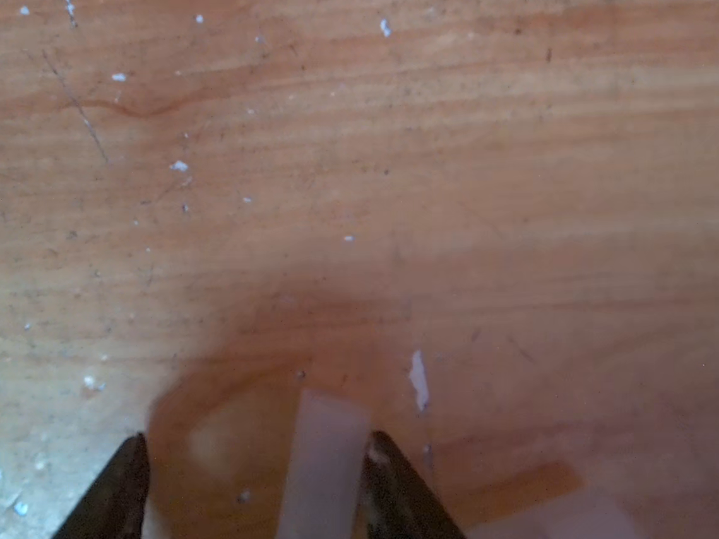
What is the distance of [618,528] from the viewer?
116mm

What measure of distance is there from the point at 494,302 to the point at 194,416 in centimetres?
7.5

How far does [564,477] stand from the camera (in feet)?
0.381

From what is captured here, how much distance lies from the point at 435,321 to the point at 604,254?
0.141 ft

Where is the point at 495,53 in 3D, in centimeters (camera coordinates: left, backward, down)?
(-3.3, -11.2, -5.1)

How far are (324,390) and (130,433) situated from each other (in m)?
0.047

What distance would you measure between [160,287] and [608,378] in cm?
10.7

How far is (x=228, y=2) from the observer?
0.098 m

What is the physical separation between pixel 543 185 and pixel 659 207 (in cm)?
2.7

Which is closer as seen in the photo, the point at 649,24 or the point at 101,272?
the point at 101,272

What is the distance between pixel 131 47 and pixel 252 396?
87mm

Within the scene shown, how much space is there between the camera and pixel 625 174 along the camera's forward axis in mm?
119

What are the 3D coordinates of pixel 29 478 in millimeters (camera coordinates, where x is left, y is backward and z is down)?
(77, -90, 47)

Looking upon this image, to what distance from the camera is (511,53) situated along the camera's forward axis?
0.372 feet

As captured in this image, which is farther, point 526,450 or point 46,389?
point 526,450

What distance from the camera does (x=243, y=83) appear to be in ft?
0.326

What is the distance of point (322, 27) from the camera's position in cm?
10.3

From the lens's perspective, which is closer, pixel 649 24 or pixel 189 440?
pixel 189 440

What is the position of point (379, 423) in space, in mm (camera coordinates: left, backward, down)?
(-3, -107, 33)

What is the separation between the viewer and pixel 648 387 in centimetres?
12.0

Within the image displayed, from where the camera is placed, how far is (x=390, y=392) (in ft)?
0.354
